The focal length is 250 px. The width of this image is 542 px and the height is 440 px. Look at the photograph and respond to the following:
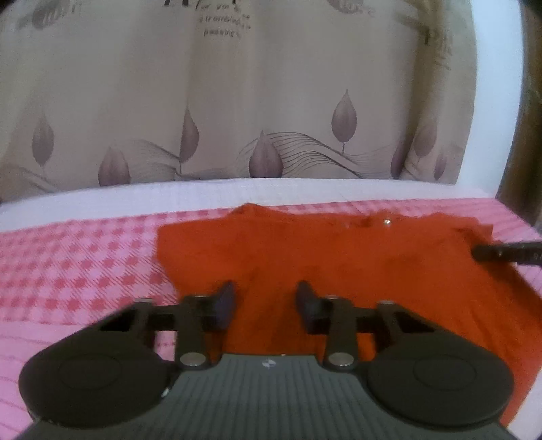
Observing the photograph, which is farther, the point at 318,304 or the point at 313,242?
the point at 313,242

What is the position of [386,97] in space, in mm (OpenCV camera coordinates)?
(215, -230, 378)

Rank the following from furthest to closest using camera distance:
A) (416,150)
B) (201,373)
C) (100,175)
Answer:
1. (416,150)
2. (100,175)
3. (201,373)

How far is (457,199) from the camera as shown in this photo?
1.440 ft

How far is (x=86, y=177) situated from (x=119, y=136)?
9.1cm

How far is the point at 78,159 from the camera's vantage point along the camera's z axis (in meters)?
0.302

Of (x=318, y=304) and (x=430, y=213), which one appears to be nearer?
(x=318, y=304)

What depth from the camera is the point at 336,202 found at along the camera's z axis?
0.355 meters

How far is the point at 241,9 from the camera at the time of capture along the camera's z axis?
0.243m

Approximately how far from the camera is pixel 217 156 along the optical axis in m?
0.360

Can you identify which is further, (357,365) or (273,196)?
(273,196)

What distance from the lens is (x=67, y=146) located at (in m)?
0.283

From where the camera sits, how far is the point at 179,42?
0.252m

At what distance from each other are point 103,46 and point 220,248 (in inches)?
12.62

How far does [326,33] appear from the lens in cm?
29.3

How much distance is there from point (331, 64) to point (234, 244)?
0.319m

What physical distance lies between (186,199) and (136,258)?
0.129m

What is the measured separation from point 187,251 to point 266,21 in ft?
1.046

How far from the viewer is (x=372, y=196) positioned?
38.9 centimetres

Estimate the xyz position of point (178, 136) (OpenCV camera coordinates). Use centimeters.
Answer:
(-12.6, -12.5, 32.7)

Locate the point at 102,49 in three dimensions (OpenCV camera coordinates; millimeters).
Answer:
(-223, -238, 223)

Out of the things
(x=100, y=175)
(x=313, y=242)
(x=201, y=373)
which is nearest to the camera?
(x=201, y=373)

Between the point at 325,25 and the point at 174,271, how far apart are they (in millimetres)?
387
